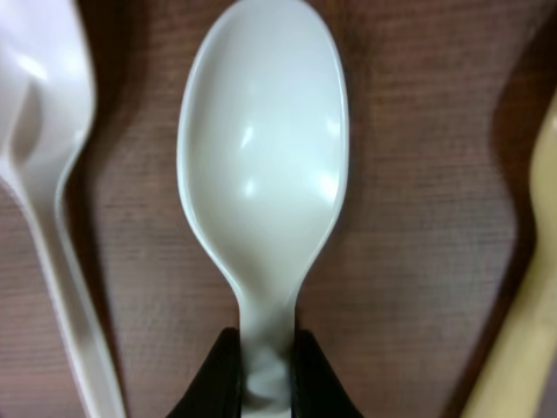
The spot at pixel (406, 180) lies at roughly 0.083 m from the camera.
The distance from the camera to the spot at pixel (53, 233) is 0.087 m.
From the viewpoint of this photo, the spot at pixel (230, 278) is 0.085 m away.
